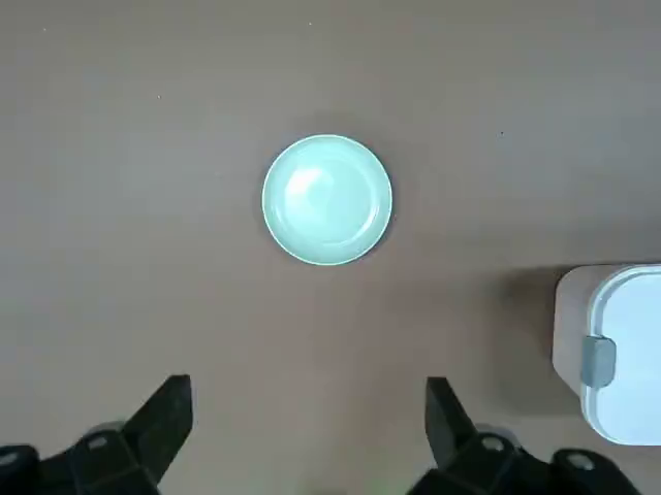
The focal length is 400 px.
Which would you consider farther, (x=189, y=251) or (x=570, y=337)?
(x=189, y=251)

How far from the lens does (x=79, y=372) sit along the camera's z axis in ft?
2.285

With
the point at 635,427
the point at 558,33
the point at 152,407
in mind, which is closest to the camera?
the point at 152,407

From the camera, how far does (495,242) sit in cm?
64.1

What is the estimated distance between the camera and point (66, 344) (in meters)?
0.690

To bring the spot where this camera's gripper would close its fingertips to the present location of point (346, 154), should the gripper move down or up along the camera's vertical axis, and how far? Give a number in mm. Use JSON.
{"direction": "up", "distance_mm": 204}

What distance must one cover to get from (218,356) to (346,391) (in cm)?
22.7

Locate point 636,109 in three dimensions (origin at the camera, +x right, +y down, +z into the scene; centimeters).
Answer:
(46.4, -21.9, 60.6)

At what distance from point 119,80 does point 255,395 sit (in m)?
0.561

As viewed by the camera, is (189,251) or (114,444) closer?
(114,444)

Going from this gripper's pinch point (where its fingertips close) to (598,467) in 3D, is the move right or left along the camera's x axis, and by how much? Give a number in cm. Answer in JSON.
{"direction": "right", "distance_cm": 6.6}

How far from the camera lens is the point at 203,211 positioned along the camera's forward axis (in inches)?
25.60

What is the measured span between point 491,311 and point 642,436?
24.5 centimetres

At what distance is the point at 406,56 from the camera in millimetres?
607

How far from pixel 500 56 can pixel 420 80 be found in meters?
0.124

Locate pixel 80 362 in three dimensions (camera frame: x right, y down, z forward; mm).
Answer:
(-441, 191, 694)

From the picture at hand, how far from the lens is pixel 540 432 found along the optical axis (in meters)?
0.682

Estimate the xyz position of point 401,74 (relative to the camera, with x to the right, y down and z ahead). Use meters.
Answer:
(0.105, -0.274, 0.611)

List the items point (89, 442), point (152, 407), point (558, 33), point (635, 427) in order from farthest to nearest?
point (558, 33), point (635, 427), point (152, 407), point (89, 442)

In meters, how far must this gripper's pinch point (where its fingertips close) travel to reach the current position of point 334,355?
0.533

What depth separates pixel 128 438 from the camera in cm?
10.6

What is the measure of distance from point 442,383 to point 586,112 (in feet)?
2.123

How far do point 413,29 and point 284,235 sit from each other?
1.215ft

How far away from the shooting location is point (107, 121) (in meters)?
0.636

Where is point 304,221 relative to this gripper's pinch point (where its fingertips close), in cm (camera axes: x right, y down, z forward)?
(-3.6, -10.2, 48.2)

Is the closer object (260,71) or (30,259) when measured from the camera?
(260,71)

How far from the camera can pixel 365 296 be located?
2.165 ft
